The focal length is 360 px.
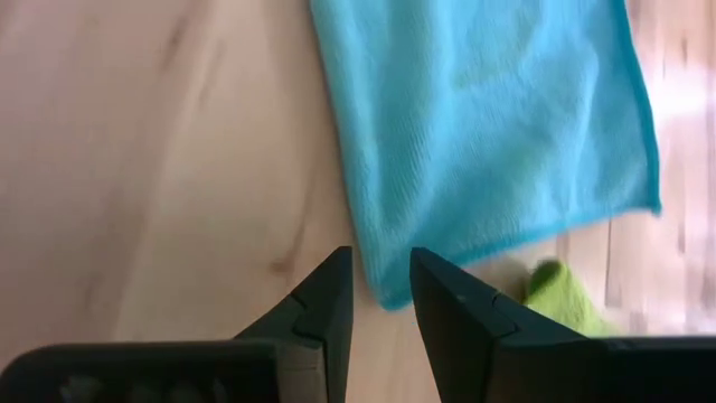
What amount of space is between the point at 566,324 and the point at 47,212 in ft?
0.58

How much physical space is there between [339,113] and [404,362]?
92mm

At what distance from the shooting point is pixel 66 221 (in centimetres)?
9.1

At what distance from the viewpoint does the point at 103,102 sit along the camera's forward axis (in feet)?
0.32

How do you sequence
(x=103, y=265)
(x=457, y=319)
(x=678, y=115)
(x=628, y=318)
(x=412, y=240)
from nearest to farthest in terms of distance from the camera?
(x=457, y=319)
(x=103, y=265)
(x=412, y=240)
(x=628, y=318)
(x=678, y=115)

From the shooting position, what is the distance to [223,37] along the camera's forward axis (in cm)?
11.3

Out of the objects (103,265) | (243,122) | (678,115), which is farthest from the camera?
(678,115)

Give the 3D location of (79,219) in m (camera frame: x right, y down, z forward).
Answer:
(-0.070, 0.005, 0.092)

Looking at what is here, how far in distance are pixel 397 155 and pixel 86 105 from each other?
97 millimetres

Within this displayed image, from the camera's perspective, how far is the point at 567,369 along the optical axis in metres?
0.04

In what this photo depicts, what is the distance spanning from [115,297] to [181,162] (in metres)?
0.04

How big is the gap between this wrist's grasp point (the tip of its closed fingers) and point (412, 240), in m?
0.03

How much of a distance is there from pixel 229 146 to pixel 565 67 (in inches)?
7.02

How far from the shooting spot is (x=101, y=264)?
0.09 meters

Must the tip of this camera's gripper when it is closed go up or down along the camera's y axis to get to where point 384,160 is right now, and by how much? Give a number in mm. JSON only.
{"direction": "up", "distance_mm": 33}

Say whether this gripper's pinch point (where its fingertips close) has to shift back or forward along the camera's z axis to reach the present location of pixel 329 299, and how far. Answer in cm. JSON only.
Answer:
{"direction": "back", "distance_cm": 3.6}

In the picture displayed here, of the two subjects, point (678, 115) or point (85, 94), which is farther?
point (678, 115)

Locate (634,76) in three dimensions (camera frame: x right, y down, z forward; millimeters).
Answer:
(168, -74, 217)

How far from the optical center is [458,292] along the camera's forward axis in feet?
0.25

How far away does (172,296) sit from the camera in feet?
0.33

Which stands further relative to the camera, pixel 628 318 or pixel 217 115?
pixel 628 318

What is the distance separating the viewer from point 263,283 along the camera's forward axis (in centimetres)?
11.1

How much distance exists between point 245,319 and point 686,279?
26.8 cm

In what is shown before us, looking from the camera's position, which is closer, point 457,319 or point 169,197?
point 457,319

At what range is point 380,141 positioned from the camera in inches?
5.35

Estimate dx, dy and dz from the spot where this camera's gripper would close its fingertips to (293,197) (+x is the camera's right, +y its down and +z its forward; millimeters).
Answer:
(-31, -19, 9)

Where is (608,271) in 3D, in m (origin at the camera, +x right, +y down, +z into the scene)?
(0.134, 0.038, 0.191)
